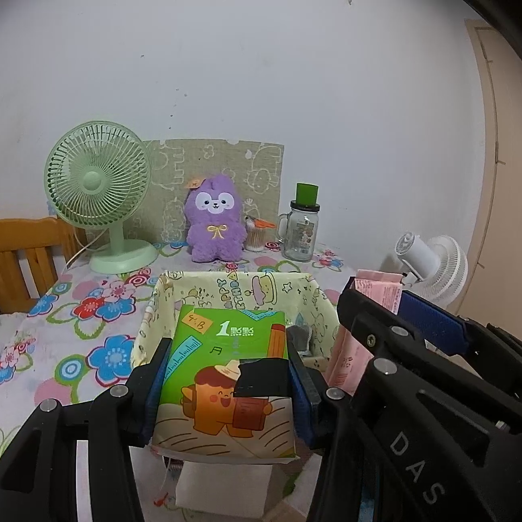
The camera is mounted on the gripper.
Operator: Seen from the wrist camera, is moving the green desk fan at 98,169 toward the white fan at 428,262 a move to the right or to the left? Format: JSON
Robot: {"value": "right"}
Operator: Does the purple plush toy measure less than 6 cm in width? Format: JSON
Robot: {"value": false}
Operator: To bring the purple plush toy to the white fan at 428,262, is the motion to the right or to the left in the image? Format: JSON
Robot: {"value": "right"}
